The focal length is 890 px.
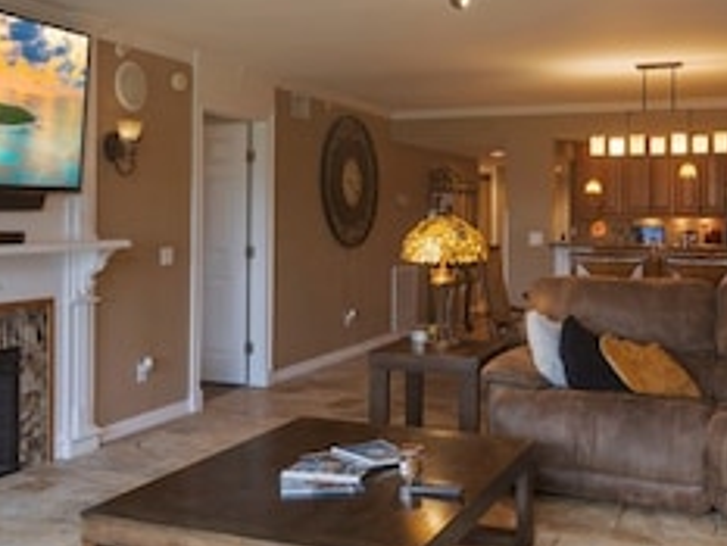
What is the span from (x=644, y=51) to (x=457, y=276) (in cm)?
202

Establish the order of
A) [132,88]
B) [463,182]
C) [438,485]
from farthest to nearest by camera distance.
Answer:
[463,182] → [132,88] → [438,485]

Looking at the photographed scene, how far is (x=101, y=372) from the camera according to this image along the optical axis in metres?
5.30

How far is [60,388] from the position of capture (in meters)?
4.99

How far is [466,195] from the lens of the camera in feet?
36.3

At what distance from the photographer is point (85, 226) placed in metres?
5.05

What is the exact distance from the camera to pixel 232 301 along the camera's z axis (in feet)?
23.2

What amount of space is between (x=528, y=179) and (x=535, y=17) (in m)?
4.10

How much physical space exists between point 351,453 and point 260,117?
403 cm

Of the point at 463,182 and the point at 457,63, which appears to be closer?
the point at 457,63

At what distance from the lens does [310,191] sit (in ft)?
24.4

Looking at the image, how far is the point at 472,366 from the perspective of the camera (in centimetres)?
446

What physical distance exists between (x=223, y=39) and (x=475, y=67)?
6.10 feet

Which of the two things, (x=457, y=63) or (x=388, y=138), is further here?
(x=388, y=138)

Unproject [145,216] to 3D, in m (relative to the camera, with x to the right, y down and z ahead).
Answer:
(-1.35, -0.36, 5.57)

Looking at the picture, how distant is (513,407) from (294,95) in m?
3.72

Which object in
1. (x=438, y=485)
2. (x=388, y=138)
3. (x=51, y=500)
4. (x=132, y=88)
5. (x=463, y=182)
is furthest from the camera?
(x=463, y=182)

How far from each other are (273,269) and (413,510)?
4.33 m

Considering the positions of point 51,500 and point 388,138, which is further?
point 388,138

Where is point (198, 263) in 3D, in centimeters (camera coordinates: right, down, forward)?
(-112, -8, 613)

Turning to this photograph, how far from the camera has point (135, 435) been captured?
5.50 meters

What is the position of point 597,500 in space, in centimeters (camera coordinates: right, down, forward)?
(108, 103, 416)

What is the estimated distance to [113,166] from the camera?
5.26m
